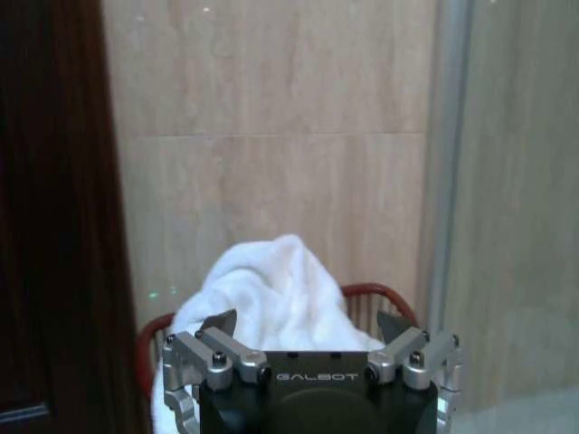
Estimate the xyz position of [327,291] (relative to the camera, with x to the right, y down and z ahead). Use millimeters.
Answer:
(48, 73, 405)

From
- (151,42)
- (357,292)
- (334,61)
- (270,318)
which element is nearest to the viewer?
(270,318)

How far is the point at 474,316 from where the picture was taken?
0.586 meters

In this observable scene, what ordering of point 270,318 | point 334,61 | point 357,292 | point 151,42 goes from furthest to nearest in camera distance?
point 357,292, point 334,61, point 151,42, point 270,318

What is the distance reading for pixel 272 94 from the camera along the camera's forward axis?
18.04 inches

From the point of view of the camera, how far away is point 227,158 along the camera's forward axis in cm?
45.8

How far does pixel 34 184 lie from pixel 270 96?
16.42 inches

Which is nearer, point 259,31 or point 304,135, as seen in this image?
point 259,31

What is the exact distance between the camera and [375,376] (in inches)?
4.97

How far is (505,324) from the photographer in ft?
2.030

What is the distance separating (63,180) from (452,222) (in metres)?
0.684

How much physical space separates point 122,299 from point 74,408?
29.0 cm

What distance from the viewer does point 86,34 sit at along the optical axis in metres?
0.368

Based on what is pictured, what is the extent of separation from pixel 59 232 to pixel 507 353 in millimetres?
918

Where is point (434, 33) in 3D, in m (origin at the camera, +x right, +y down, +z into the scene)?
(0.244, -0.242, 0.502)

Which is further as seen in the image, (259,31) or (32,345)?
(32,345)

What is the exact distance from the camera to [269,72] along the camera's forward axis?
0.452 m

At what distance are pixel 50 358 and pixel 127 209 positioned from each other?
0.313 meters

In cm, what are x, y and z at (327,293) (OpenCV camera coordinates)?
(4.8, 7.5, 40.4)

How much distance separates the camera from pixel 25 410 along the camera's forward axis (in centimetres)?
54.9

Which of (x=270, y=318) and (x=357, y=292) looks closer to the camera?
(x=270, y=318)

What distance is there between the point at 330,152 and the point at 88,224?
0.373 metres

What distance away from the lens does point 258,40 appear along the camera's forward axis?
0.440 m
